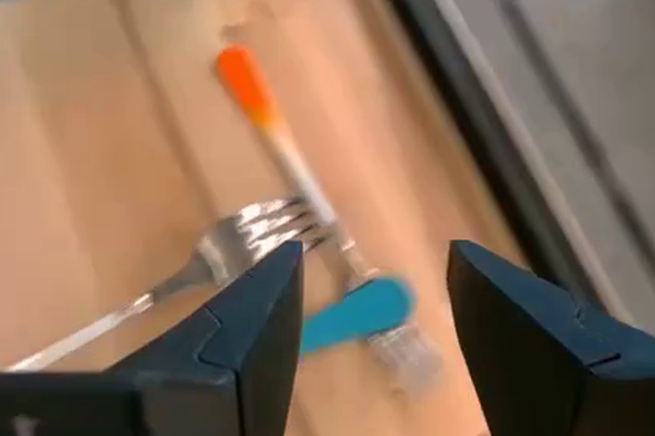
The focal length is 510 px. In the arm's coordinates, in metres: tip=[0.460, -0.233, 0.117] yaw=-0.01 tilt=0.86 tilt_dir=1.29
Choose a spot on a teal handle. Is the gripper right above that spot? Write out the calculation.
Teal handle: at (351, 317)
Where the gripper would land: (283, 343)
Offset right in the image ≈ 0.027 m
Offset up in the image ≈ 0.011 m
Image right, in the arm's axes = (cos(yaw), sin(yaw)) = (cos(-0.01), sin(-0.01)) = (1.000, -0.010)
Image up, in the arm's axes = (-sin(yaw), cos(yaw)) = (0.010, 1.000)
Move = offset right × image right + offset up × image up = 0.027 × (1.000, -0.010) + 0.011 × (0.010, 1.000) = (0.027, 0.011) m
Target = tip + move = (0.460, -0.233) + (0.027, 0.011) = (0.487, -0.222) m
Distance to move = √(0.027² + 0.011²) = 0.029 m
Lined up (within 0.02 m)? 0.029 ≥ 0.02, so no
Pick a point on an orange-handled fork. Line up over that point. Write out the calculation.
Orange-handled fork: at (252, 87)
Where the gripper would land: (283, 343)
Offset right in the image ≈ -0.023 m
Offset up in the image ≈ 0.114 m
Image right, in the arm's axes = (cos(yaw), sin(yaw)) = (cos(-0.01), sin(-0.01)) = (1.000, -0.010)
Image up, in the arm's axes = (-sin(yaw), cos(yaw)) = (0.010, 1.000)
Move = offset right × image right + offset up × image up = -0.023 × (1.000, -0.010) + 0.114 × (0.010, 1.000) = (-0.022, 0.114) m
Target = tip + move = (0.460, -0.233) + (-0.022, 0.114) = (0.438, -0.119) m
Distance to move = √((-0.022)² + 0.114²) = 0.116 m
Lined up to begin with (within 0.02 m)? 0.116 ≥ 0.02, so no
